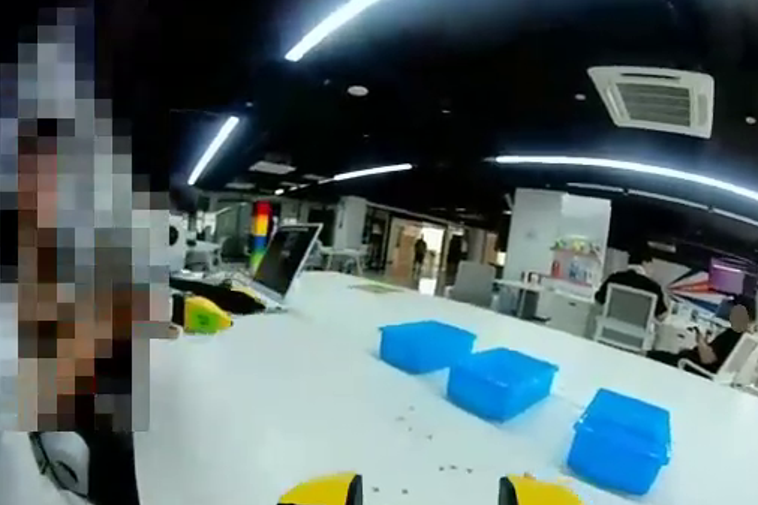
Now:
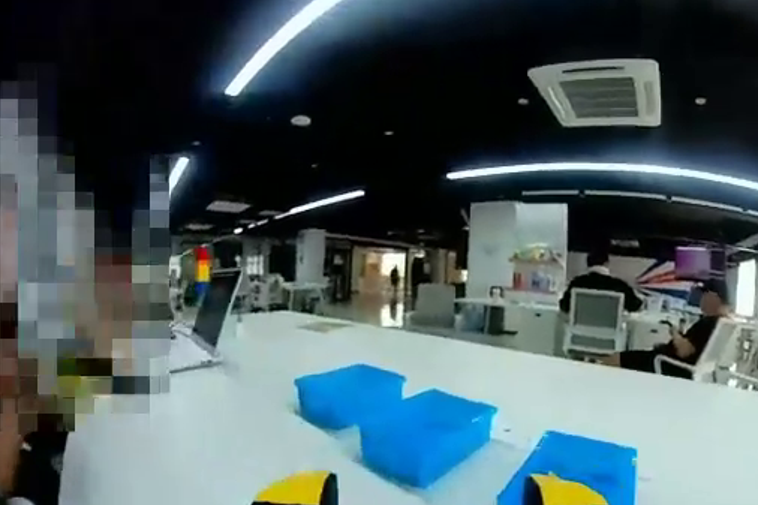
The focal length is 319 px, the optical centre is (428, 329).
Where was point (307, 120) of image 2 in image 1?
[365, 91]
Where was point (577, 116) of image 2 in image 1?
[631, 117]
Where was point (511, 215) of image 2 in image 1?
[556, 204]
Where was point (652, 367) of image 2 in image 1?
[677, 367]
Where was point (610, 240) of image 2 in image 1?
[648, 242]
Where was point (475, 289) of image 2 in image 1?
[512, 273]
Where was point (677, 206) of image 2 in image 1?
[718, 218]
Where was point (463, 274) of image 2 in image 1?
[501, 257]
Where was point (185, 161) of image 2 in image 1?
[235, 120]
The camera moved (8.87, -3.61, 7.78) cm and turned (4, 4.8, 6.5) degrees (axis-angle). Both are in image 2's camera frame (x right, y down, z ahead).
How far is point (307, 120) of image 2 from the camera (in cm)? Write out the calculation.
In image 1: (365, 91)
Lens distortion: too large to triangulate
Depth by eye ≈ 256.1 cm
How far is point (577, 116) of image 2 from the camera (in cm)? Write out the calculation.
In image 1: (631, 117)
Lens distortion: too large to triangulate
Depth by eye ≈ 194.9 cm
